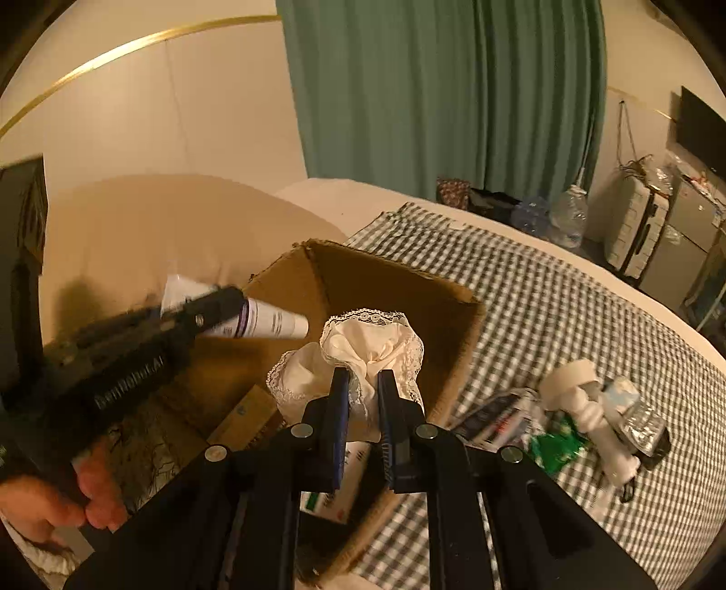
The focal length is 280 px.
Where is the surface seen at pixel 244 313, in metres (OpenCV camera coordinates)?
(-0.074, 0.006, 0.163)

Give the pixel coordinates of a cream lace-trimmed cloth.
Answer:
(368, 345)

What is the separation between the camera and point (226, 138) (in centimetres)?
53.9

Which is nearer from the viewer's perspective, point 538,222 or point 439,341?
point 439,341

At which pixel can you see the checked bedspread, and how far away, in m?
(545,291), 0.404 m

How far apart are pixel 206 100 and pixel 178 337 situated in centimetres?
67.4

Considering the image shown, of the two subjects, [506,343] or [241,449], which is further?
[506,343]

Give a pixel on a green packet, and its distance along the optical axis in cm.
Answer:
(554,447), 23.3 cm

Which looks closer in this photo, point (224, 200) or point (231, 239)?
point (231, 239)

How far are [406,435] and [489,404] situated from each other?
0.870 ft

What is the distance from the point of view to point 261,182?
68.7cm

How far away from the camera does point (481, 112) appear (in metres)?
1.522

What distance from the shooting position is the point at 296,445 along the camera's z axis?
0.071 m

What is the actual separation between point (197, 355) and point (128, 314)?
0.484ft

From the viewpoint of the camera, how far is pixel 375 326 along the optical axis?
0.452ft

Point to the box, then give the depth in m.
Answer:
(386, 277), 0.290 m

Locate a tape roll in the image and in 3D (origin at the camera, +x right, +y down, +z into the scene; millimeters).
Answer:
(567,377), at (227, 81, 242)

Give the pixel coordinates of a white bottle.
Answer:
(604, 431)

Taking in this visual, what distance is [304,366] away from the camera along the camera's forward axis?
138mm

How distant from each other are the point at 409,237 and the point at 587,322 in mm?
372

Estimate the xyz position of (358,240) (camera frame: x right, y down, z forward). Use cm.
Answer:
(-0.9, -12.5, 54.1)

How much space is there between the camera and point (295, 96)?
0.652 meters

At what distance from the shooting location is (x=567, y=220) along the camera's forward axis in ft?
3.831
